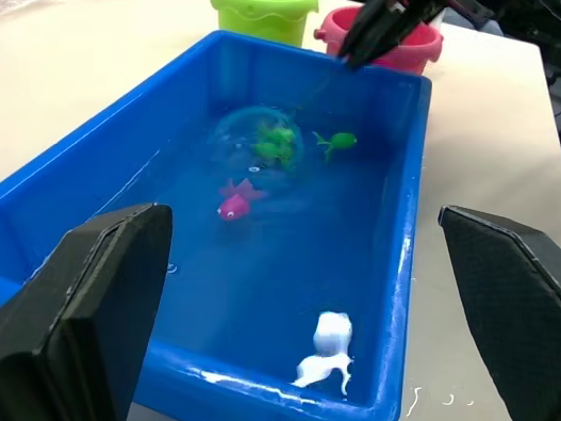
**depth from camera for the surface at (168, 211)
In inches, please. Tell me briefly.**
Somewhere near 3.8 in.

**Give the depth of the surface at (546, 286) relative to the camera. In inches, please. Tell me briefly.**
It's roughly 2.4 in from the lens.

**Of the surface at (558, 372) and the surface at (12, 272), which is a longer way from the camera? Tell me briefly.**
That would be the surface at (12, 272).

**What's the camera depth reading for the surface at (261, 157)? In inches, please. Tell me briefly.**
Roughly 12.7 in.

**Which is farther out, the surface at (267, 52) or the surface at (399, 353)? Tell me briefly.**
the surface at (267, 52)

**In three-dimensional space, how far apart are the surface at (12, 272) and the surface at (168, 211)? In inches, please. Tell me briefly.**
Roughly 5.7 in.

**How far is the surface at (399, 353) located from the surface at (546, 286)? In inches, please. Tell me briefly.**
The distance is about 3.5 in.

